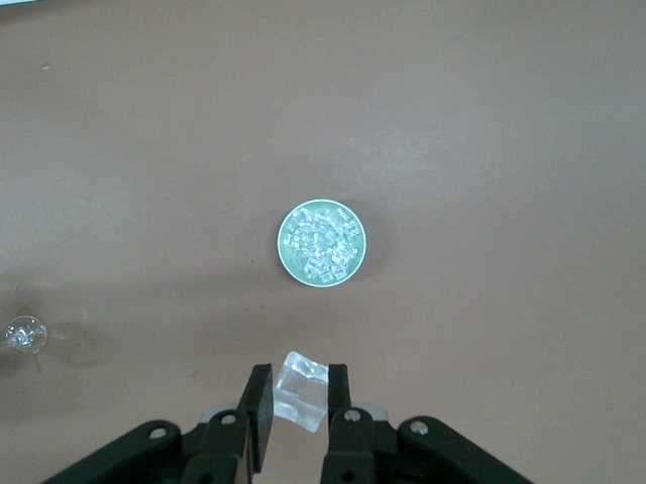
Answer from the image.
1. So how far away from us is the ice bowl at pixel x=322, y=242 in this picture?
About 60.9 cm from the camera.
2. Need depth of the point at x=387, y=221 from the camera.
The point at x=387, y=221 sits about 64.0 cm away.
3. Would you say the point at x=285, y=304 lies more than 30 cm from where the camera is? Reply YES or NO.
YES
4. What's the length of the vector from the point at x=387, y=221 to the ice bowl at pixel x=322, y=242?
Looks like 11.5 cm.
